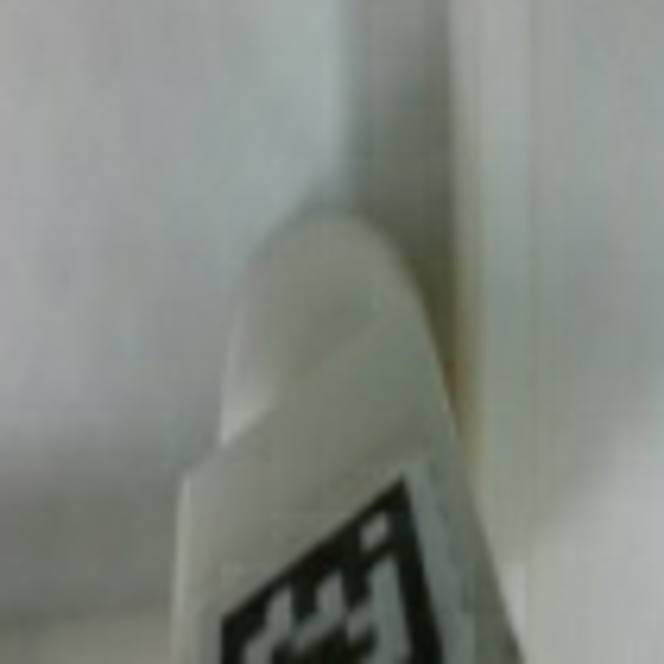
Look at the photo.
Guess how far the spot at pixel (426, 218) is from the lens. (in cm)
Estimated at 15.3 cm.
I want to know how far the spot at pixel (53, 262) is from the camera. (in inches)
5.9 in.
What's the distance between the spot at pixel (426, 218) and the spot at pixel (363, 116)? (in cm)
Straight line: 1.3 cm.
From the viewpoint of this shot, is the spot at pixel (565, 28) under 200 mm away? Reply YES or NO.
YES
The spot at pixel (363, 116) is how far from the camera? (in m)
That's 0.149 m.
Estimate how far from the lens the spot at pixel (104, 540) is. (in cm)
Somewhere near 16.0 cm.
